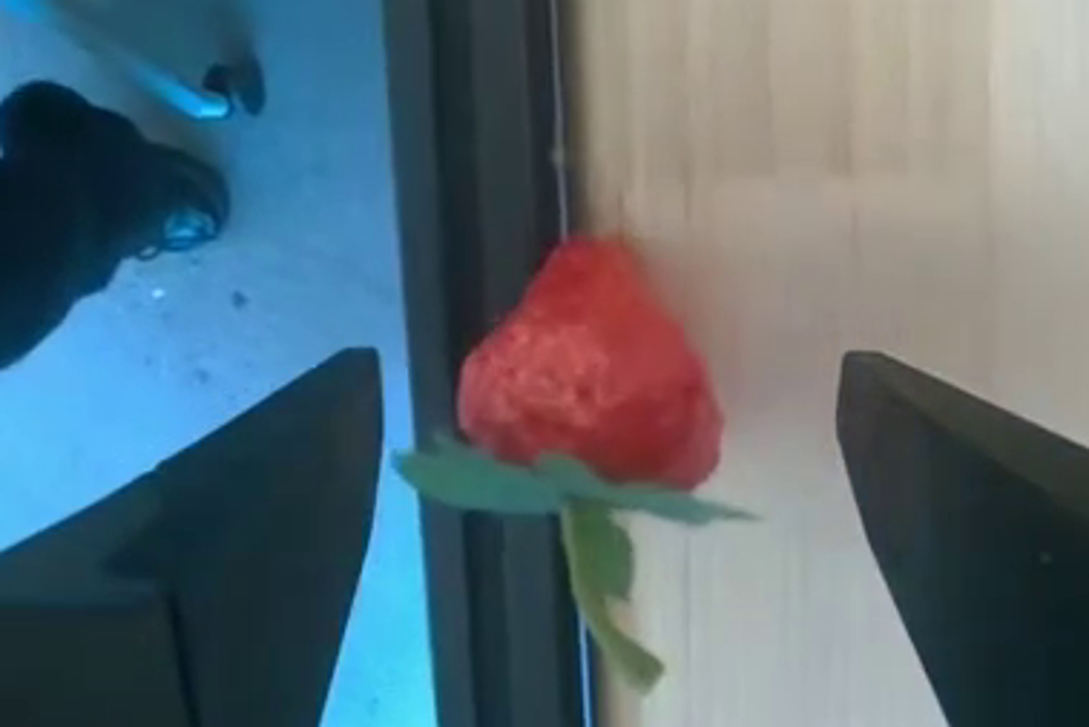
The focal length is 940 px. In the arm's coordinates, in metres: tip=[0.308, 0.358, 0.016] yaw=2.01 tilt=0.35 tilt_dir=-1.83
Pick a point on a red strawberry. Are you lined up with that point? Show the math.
Red strawberry: pixel (581, 386)
Where the gripper would land: (639, 402)
Error right in the picture ≈ -0.005 m
Error up in the picture ≈ 0.003 m
Picture right, in the arm's axes = (cos(yaw), sin(yaw)) = (cos(2.01), sin(2.01)) = (-0.425, 0.905)
Picture up, in the arm's axes = (-sin(yaw), cos(yaw)) = (-0.905, -0.425)
Move = error right × picture right + error up × picture up = -0.005 × (-0.425, 0.905) + 0.003 × (-0.905, -0.425) = (-0.001, -0.006) m
Target = tip + move = (0.308, 0.358) + (-0.001, -0.006) = (0.307, 0.352) m
Distance to move = √((-0.001)² + (-0.006)²) = 0.006 m
Lined up (within 0.02 m)? 0.006 < 0.02, so yes
